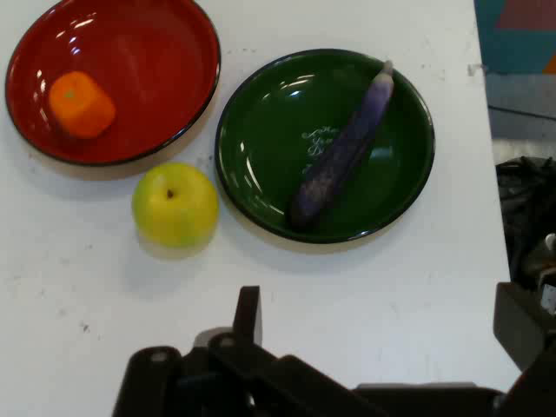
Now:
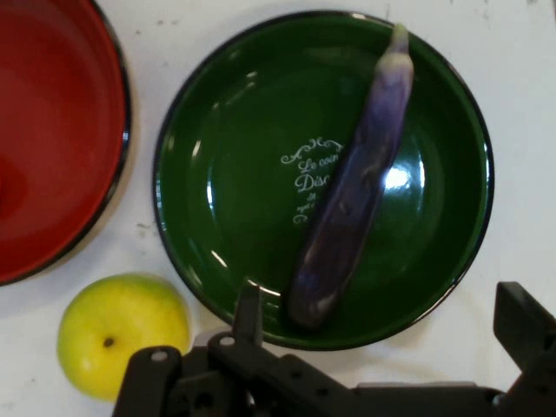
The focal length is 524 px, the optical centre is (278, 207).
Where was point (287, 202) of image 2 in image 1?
[300, 159]
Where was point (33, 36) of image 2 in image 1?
[165, 41]
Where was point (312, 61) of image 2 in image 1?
[333, 81]
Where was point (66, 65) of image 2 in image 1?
[181, 59]
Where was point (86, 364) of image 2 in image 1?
[152, 201]
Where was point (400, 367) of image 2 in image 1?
[357, 275]
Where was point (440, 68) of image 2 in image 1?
[410, 89]
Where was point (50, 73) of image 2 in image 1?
[169, 62]
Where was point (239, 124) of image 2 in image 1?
[279, 109]
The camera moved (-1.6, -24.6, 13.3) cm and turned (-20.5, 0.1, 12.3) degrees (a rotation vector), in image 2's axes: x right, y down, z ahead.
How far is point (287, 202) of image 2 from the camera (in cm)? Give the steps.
Match in image 1: (300, 159)
Lens distortion: small
Without the rotation = (300, 159) rotated by (20.5, -0.1, -12.3) degrees = (268, -48)
Disparity in y = -48 - 202 = -250 px
Pixels from centre = -48 - 207 = -255 px
Depth = (focal length * move down - pixels from centre * move ahead) / disparity = (524 * (-24.6) - (-255) * 13.3) / (-250) = (-12890.4 - (-3391.5)) / (-250) = -9498.9 / (-250) = 38.0 cm
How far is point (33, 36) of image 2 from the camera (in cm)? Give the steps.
Match in image 1: (165, 41)
Lens distortion: small
Without the rotation = (165, 41) rotated by (20.5, -0.1, -12.3) degrees = (79, -165)
Disparity in y = -165 - 36 = -201 px
Pixels from centre = -165 - 207 = -372 px
Depth = (focal length * move down - pixels from centre * move ahead) / disparity = (524 * (-24.6) - (-372) * 13.3) / (-201) = (-12890.4 - (-4947.6)) / (-201) = -7942.8 / (-201) = 39.5 cm
